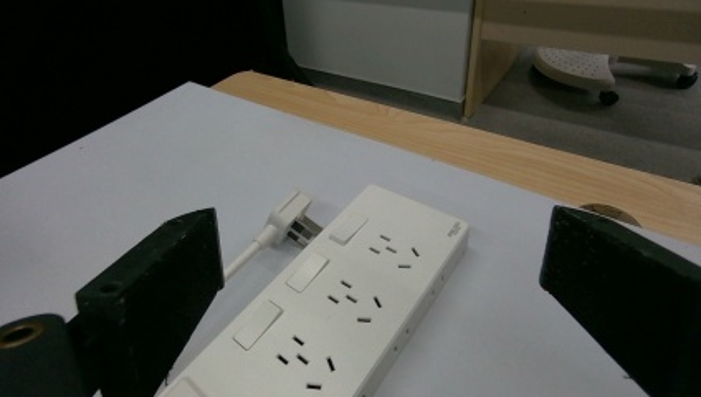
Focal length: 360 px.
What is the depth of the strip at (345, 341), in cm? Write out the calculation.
True span ~ 8.7 cm
Opposite edges: (279, 275), (381, 377)
Span in the image = sqrt((381 - 279)**2 + (377 - 275)**2) = 144 px
Depth = focal length * true span / span in the image = 360 * 8.7 / 144 = 21.7 cm
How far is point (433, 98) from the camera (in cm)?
150.7
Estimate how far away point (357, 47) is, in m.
1.540
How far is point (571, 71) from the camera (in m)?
1.474
